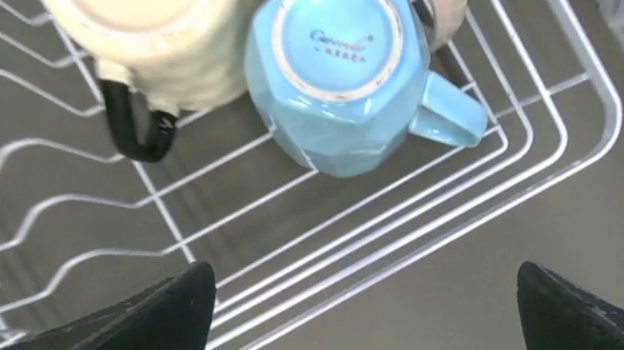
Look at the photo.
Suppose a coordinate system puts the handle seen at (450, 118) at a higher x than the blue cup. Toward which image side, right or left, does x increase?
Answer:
right
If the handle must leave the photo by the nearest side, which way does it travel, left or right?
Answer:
right
